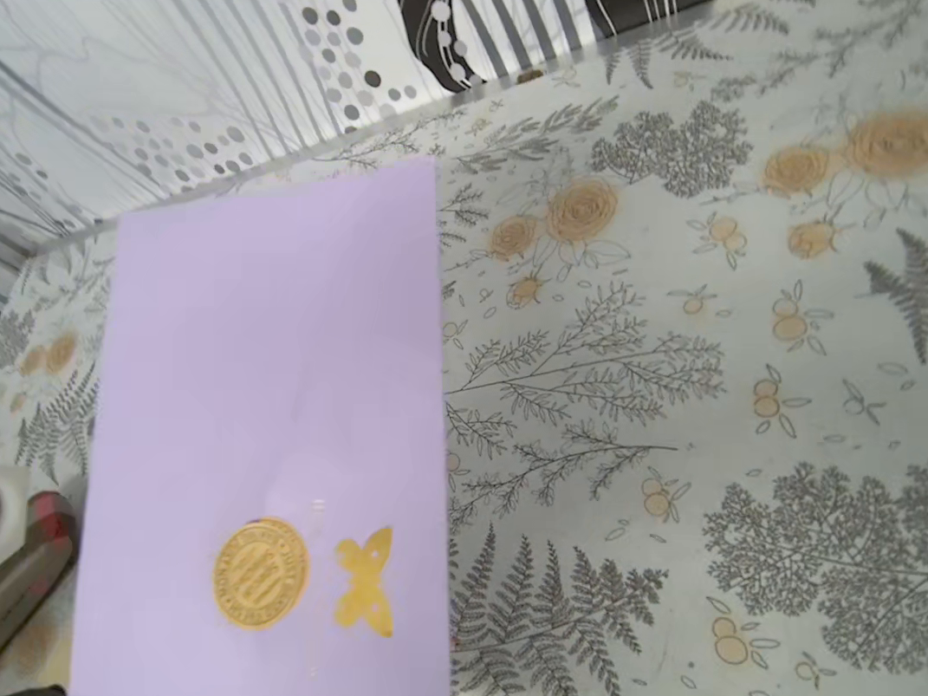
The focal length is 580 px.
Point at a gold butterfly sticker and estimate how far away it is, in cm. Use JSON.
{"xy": [364, 578], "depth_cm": 14.5}
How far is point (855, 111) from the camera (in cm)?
28.4
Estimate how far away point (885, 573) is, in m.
0.214
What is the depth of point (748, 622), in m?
0.226
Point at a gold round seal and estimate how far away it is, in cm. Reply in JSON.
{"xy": [259, 572], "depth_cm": 15.3}
